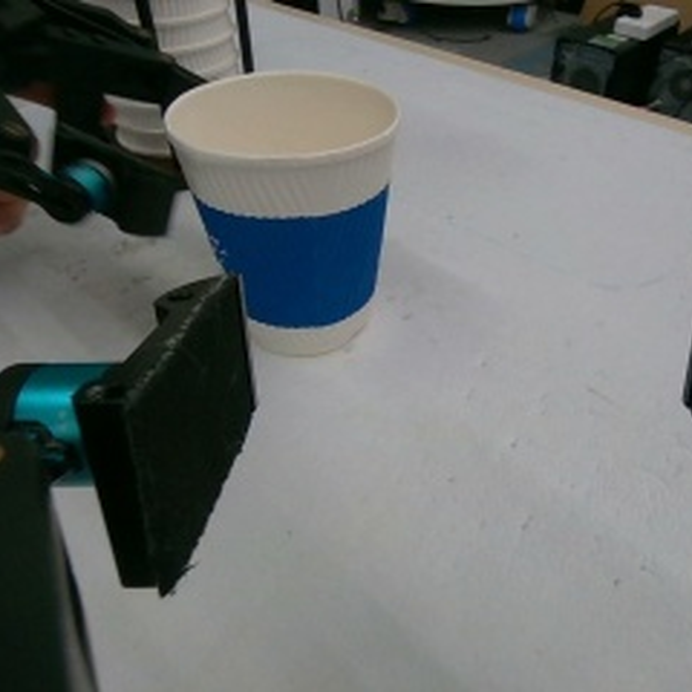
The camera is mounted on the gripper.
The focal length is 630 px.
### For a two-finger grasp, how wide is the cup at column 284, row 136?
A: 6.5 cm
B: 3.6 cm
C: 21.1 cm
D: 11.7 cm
A: 6.5 cm

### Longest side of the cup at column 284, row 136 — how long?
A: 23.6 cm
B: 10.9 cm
B: 10.9 cm

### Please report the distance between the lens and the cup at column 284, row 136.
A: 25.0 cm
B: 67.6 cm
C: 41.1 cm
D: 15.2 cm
A: 25.0 cm

